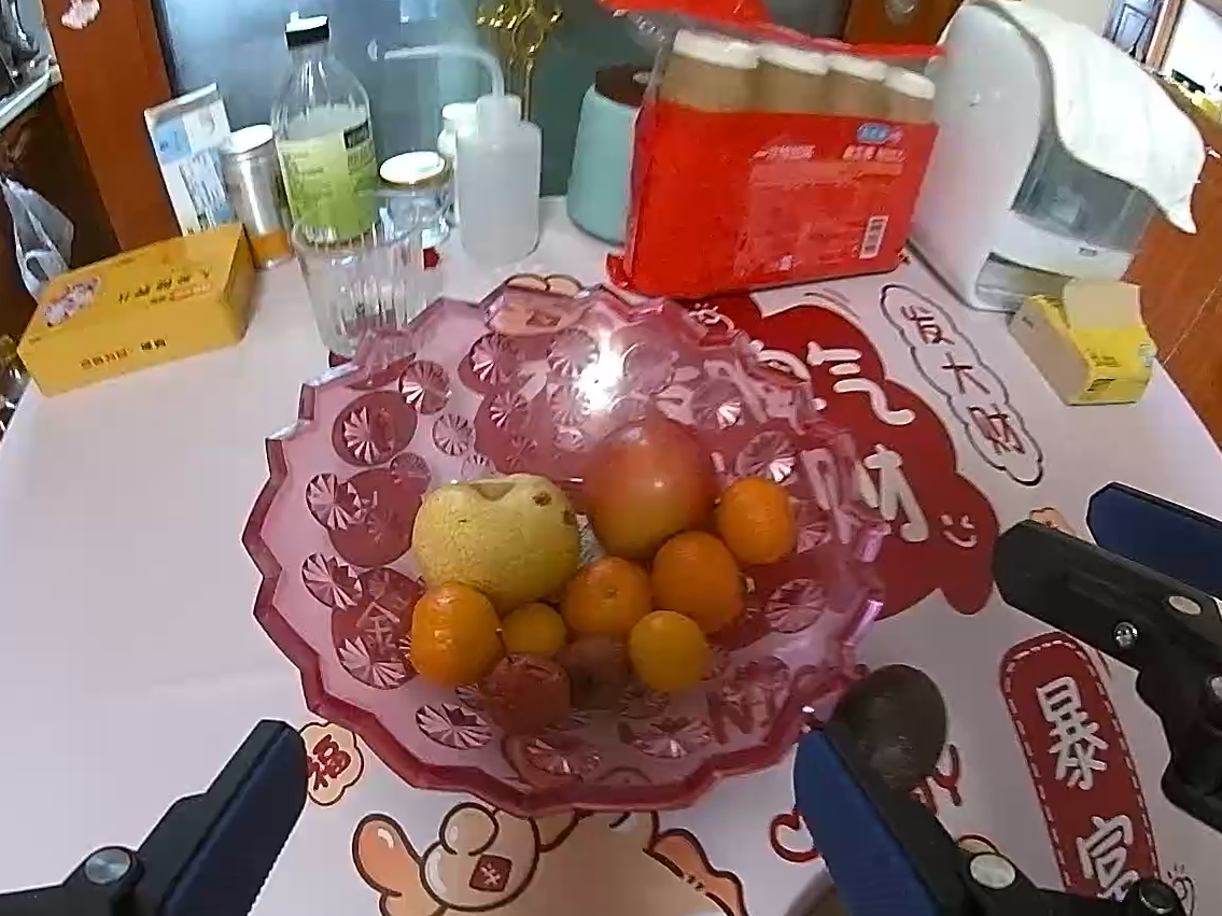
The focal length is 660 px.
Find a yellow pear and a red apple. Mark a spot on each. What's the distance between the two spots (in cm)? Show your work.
Yellow pear: pixel (494, 538), depth ≈ 27.0 cm
Red apple: pixel (647, 490), depth ≈ 28.8 cm
Gap across the image ≈ 6.9 cm
Depth gap = 28.8 - 27.0 = 1.8 cm
Distance = sqrt(gap across the image^2 + depth gap^2) = sqrt(6.9^2 + 1.8^2) = 7.1 cm
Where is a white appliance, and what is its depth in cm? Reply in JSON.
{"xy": [1043, 167], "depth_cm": 34.5}
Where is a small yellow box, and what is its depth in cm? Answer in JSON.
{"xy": [1086, 350], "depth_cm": 40.1}
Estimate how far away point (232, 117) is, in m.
0.428
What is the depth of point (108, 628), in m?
0.303
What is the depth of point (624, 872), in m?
0.255
